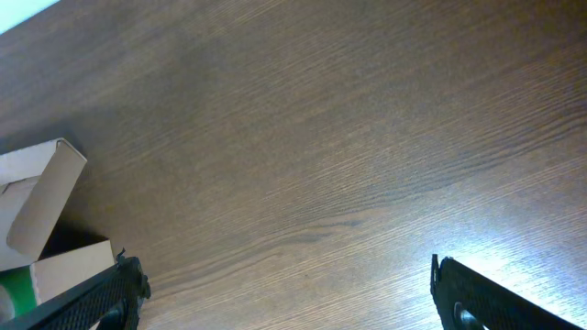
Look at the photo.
(1) Looking at the image, does the cardboard @ (29, 197) sit to the right of the end effector?
Solution: no
(2) How far in front of the end effector tip, along its axis, is the cardboard @ (29, 197)?
Solution: roughly 17.7 cm
